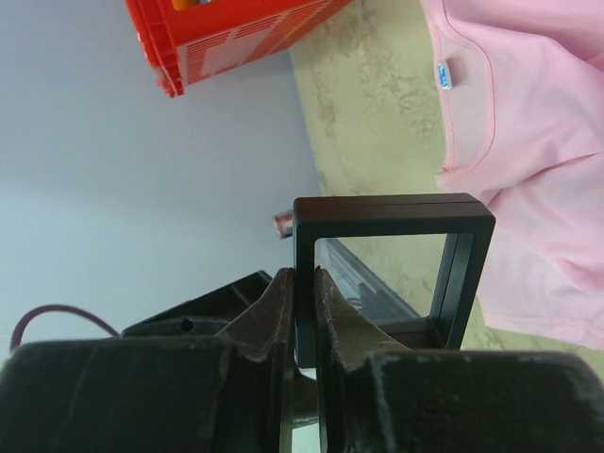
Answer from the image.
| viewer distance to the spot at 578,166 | 23.4 cm |
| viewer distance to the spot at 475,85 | 30.0 cm |
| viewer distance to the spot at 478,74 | 29.1 cm |
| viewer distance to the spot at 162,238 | 80.7 cm |
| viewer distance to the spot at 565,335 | 29.7 cm |
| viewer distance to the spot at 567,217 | 25.7 cm |
